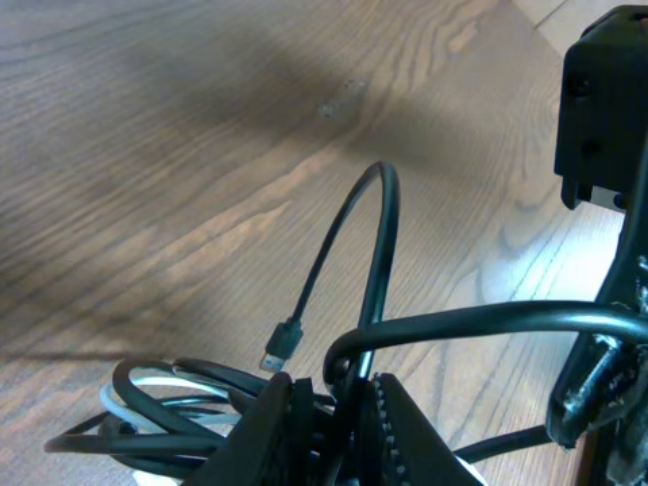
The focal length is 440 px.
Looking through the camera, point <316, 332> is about 339 millimeters away.
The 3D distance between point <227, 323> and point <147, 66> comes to 219 millimeters.
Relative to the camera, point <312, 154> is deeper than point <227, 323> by 95 millimeters.
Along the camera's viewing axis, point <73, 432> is 244 millimeters out.
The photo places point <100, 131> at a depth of 320 millimeters.
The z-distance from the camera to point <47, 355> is 254 millimeters.
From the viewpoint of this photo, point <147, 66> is 359 millimeters away.
